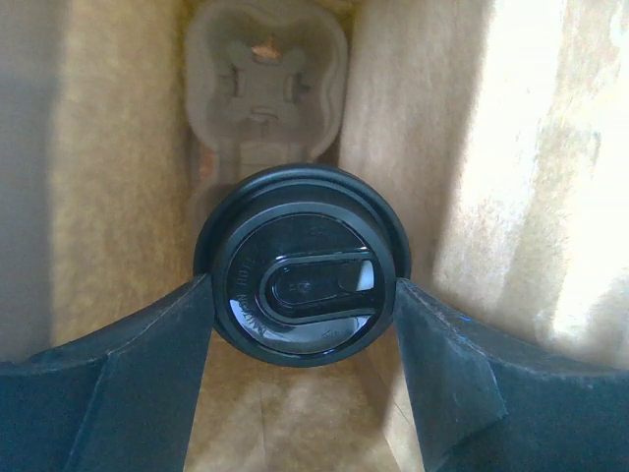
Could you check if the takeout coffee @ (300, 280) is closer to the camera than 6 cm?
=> No.
